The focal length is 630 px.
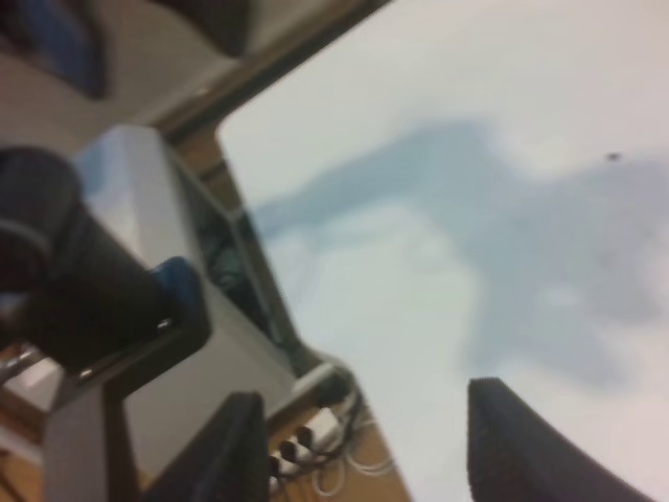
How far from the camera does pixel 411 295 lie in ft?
1.38

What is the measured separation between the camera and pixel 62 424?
44.3cm

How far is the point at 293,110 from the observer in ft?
2.06

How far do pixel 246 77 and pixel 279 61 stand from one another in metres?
0.09

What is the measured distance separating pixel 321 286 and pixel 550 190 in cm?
17.1

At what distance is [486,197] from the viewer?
44.0cm

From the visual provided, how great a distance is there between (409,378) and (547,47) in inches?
11.91

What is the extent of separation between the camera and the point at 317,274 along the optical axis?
1.550 feet

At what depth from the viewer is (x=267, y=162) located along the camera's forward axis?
0.59m

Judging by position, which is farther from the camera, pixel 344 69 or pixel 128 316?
pixel 344 69

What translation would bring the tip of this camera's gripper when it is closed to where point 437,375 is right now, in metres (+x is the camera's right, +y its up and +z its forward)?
(0.058, -0.041, 0.255)

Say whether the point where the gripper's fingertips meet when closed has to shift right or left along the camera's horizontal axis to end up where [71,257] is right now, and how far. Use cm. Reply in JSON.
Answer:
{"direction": "left", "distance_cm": 17.1}

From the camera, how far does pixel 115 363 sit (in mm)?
445

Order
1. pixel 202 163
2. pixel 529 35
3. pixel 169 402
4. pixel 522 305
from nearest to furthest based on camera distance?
pixel 522 305 → pixel 529 35 → pixel 169 402 → pixel 202 163

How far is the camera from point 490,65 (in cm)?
53.1

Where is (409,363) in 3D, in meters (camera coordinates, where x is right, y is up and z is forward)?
(0.047, -0.067, 0.388)

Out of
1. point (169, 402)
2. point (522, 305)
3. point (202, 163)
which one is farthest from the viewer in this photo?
point (202, 163)

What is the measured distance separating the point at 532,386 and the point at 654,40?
0.940ft

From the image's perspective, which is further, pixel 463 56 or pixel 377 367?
pixel 463 56

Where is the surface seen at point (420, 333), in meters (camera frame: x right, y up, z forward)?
(0.056, -0.049, 0.398)

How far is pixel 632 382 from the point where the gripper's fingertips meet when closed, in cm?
25.4

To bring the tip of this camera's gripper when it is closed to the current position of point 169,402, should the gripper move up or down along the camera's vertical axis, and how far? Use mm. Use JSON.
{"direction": "down", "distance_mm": 198}

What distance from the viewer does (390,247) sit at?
45.4 centimetres

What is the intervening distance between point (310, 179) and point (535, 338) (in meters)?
0.25

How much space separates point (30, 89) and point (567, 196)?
1285 mm

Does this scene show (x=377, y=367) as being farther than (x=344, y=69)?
No

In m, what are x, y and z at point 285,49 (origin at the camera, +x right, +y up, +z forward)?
(-0.112, 0.497, 1.533)
